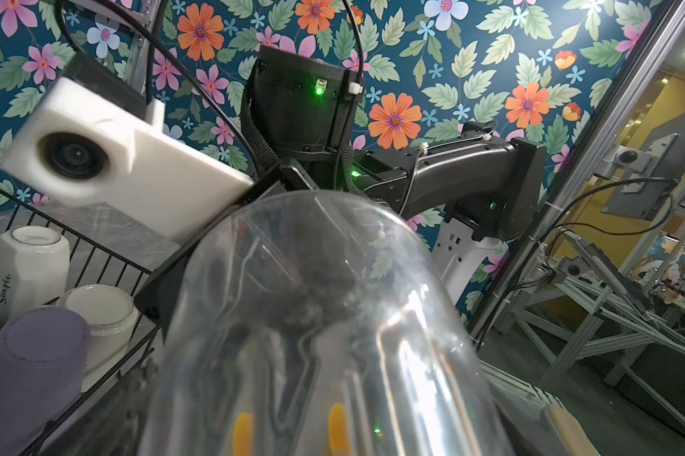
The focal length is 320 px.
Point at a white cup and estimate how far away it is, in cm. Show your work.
Location: (103, 303)
Edges: (91, 285), (113, 364)
Span in the image = √((113 - 91)² + (364 - 285)²) = 82 px
Physical span ≈ 9.0 cm
Depth = focal length × physical span / span in the image = 320 × 9.0 / 82 = 35.1 cm
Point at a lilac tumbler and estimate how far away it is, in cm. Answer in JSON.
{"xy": [30, 379], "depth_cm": 24.1}
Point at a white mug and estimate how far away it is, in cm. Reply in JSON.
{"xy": [27, 262], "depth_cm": 35.3}
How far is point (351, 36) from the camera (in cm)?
72.1
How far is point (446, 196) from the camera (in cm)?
31.6
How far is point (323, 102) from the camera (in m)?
0.206
